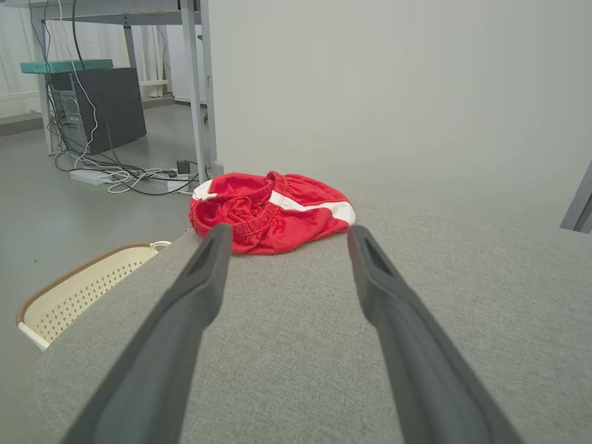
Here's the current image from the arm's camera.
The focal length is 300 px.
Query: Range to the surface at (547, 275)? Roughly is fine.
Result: Approximately 316 mm.
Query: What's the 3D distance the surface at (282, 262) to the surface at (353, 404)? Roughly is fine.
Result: ~160 mm
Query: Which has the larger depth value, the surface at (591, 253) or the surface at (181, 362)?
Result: The surface at (591, 253) is farther.
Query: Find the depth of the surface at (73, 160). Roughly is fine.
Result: The surface at (73, 160) sits about 1800 mm away.
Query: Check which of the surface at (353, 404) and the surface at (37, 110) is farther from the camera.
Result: The surface at (37, 110), I'd say.
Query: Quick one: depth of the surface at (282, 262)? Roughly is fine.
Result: Estimated at 335 mm.
